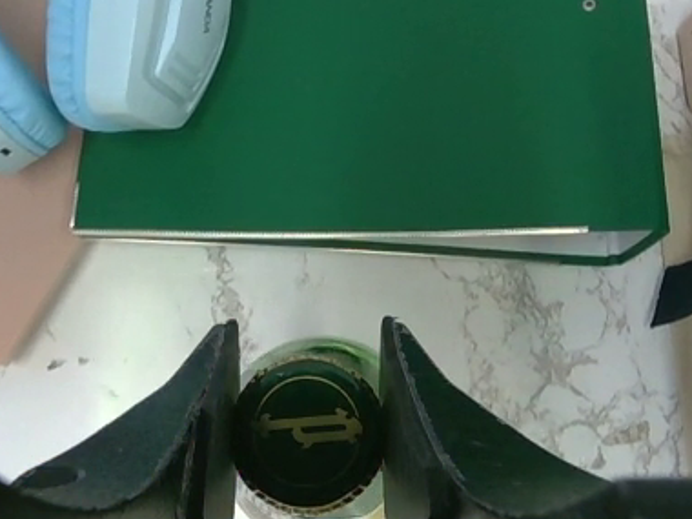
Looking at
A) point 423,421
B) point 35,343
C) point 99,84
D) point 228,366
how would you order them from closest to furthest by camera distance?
1. point 423,421
2. point 228,366
3. point 99,84
4. point 35,343

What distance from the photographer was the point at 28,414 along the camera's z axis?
360 millimetres

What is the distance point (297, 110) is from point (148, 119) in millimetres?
79

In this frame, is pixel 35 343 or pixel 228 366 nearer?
pixel 228 366

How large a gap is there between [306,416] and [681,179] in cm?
34.3

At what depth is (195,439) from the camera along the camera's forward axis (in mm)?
91

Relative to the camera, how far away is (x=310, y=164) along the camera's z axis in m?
0.352

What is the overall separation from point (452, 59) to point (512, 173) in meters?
0.066

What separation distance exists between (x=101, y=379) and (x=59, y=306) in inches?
1.80

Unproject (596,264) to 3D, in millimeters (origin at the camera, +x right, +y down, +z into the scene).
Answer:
(136, 3, 393)

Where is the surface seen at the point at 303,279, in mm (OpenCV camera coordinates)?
(-23, 11, 385)

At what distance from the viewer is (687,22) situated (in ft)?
1.380

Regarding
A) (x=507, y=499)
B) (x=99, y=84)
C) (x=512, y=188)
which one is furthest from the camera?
(x=512, y=188)

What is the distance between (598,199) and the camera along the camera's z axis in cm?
33.0

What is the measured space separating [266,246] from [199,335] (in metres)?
0.060

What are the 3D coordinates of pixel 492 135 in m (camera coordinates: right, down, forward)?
(0.070, -0.060, 0.344)

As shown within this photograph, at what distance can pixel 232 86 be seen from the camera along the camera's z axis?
36.4cm

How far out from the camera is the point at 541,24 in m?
0.354

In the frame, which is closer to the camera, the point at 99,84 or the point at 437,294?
the point at 99,84

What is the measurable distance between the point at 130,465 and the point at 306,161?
0.284 metres

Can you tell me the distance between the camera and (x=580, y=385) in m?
0.380

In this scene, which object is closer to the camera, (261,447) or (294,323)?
(261,447)

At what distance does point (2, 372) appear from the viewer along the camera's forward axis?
365 millimetres
